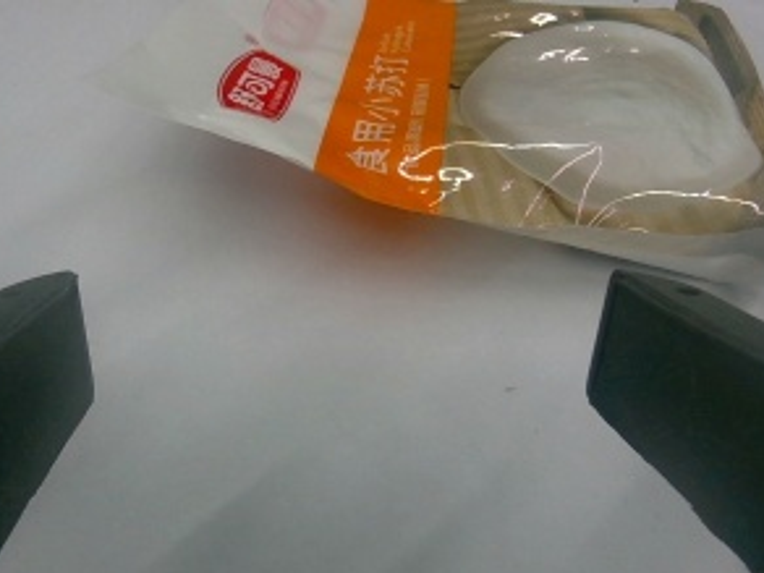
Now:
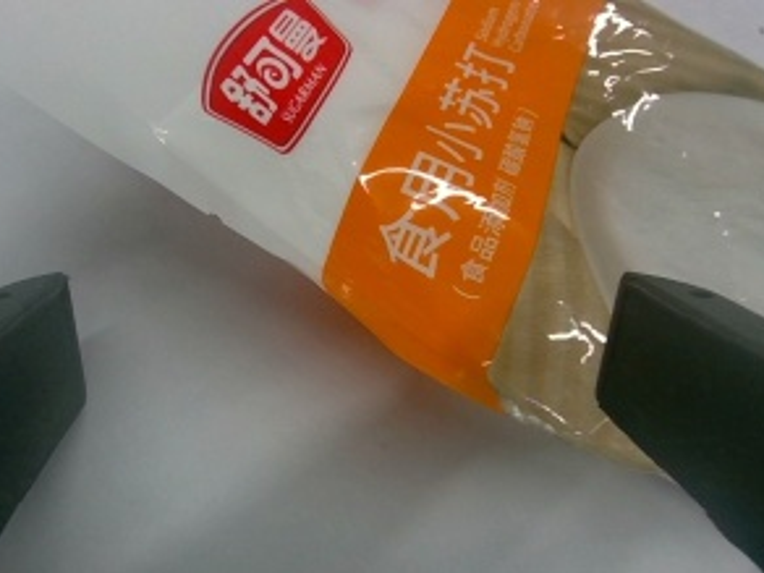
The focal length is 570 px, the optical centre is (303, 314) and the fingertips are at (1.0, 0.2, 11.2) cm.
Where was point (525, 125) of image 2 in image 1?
[423, 87]
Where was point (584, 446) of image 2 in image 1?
[519, 234]
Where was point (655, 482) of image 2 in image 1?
[581, 258]
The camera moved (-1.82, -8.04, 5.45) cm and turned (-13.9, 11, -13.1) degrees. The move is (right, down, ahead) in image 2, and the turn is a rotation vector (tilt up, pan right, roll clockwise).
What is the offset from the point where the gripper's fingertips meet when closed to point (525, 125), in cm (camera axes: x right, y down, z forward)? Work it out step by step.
Match in image 1: (423, 87)
Lens distortion: small
With the camera's turn undone = (423, 87) rotated by (13.9, -11, 13.1) degrees = (390, -56)
Disparity in y = -56 - 125 = -181 px
Pixels from centre = -56 - 314 = -370 px
Depth = (focal length * move down - pixels from centre * move ahead) / disparity = (570 * (-8.04) - (-370) * 5.45) / (-181) = (-4582.8 - (-2016.5)) / (-181) = -2566.3 / (-181) = 14.2 cm
Right of the camera = (x - centre x) * depth / focal length = (525 - 303) * 14.2 / 570 = 5.5 cm
Down from the camera = (y - centre y) * depth / focal length = (125 - 314) * 14.2 / 570 = -4.7 cm
Offset = (right, down, depth) - fingertips = (5.5, -4.7, 14.2) - (1.0, 0.2, 11.2) = (4.5, -4.9, 3.0) cm
Between the fingers? no
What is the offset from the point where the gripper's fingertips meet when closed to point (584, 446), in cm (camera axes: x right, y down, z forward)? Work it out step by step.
Match in image 1: (519, 234)
Lens distortion: small
With the camera's turn undone = (519, 234) rotated by (13.9, -11, 13.1) degrees = (438, 135)
Disparity in y = 135 - 446 = -311 px
Pixels from centre = 135 - 314 = -179 px
Depth = (focal length * move down - pixels from centre * move ahead) / disparity = (570 * (-8.04) - (-179) * 5.45) / (-311) = (-4582.8 - (-975.55)) / (-311) = -3607.25 / (-311) = 11.6 cm
Right of the camera = (x - centre x) * depth / focal length = (584 - 303) * 11.6 / 570 = 5.7 cm
Down from the camera = (y - centre y) * depth / focal length = (446 - 314) * 11.6 / 570 = 2.7 cm
Offset = (right, down, depth) - fingertips = (5.7, 2.7, 11.6) - (1.0, 0.2, 11.2) = (4.7, 2.5, 0.4) cm
Between the fingers? no
